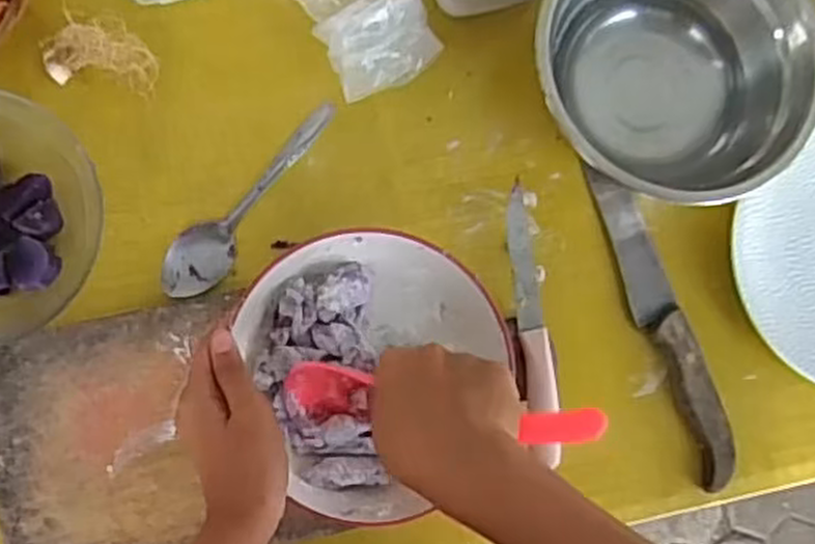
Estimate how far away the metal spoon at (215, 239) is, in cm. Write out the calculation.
Edge pixels: (334, 113), (161, 287)
True span across the line of sight ≈ 16.6 cm
Span in the image = sqrt((334 - 161)^2 + (287 - 113)^2) = 245 px
Focal length ≈ 830 px
Distance from the camera = focal length * true span / span in the image = 830 * 16.6 / 245 = 56.2 cm
